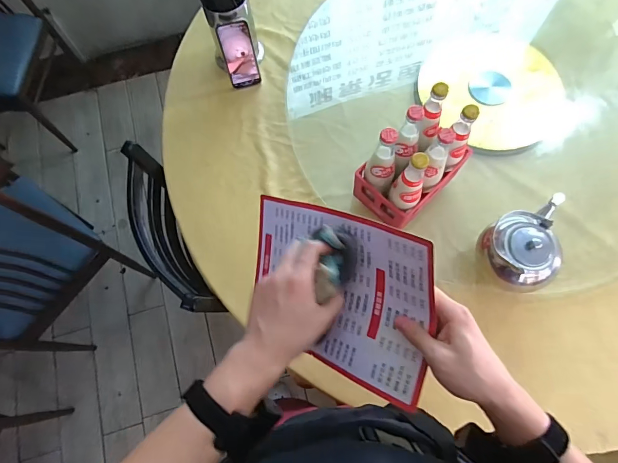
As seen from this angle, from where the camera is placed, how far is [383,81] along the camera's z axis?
264.4 cm

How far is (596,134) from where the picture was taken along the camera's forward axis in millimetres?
842

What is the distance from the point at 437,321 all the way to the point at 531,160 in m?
0.637

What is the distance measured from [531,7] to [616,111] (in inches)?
56.23

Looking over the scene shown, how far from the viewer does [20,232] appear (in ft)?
3.299

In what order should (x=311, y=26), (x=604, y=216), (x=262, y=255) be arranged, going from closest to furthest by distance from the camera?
(x=262, y=255) → (x=604, y=216) → (x=311, y=26)

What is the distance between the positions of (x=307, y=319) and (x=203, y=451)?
15.9 cm

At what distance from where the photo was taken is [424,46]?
2.340 meters

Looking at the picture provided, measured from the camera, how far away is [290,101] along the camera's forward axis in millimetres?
2595

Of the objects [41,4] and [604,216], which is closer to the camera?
[604,216]

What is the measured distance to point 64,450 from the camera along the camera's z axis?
54.59 inches

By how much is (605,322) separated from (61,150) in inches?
82.59

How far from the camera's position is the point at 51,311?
1.138 metres

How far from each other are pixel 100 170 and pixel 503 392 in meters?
1.870

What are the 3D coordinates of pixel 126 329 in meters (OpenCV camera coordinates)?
(-0.737, 0.398, 1.514)

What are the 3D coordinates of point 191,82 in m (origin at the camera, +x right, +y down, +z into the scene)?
(-0.295, -0.374, 0.941)

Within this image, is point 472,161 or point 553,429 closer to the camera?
point 553,429

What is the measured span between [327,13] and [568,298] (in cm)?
190.9

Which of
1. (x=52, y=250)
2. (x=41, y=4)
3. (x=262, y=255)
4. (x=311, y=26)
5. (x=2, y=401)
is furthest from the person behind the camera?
(x=311, y=26)

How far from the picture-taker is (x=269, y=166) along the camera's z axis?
873 mm

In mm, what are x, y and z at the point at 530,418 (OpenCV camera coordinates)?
(201, 170, 341)

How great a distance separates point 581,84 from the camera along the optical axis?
0.882 metres

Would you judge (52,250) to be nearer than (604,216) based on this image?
No
